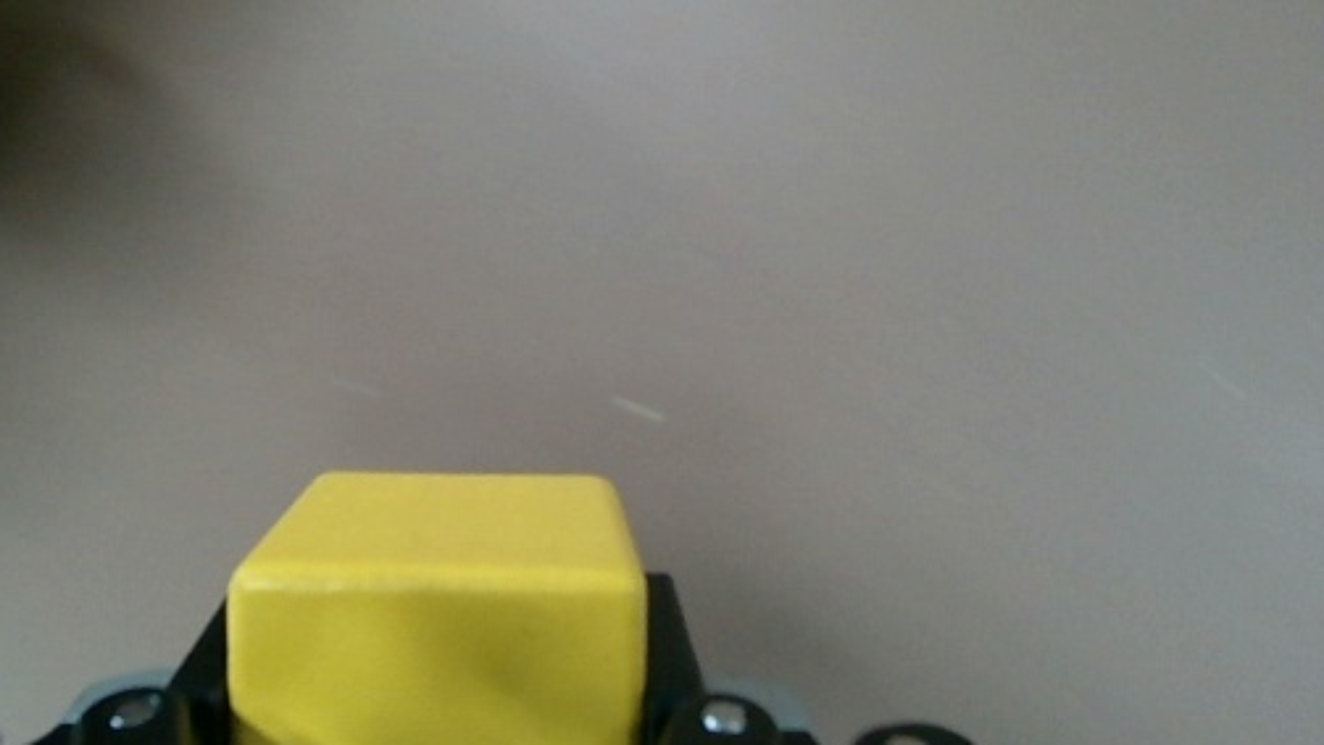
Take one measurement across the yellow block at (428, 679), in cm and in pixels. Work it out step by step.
Real size ≈ 4.8 cm
Edge pixels: (230, 679), (640, 679)
Apparent size = 640 - 230 = 410 px
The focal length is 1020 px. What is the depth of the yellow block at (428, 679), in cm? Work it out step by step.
Depth = focal length · real size / apparent size = 1020 · 4.8 / 410 = 11.9 cm
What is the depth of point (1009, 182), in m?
0.344
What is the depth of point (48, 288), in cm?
39.4
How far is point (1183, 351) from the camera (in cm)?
33.8
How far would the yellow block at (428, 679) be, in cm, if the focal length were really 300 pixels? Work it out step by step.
Depth = focal length · real size / apparent size = 300 · 4.8 / 410 = 3.5 cm
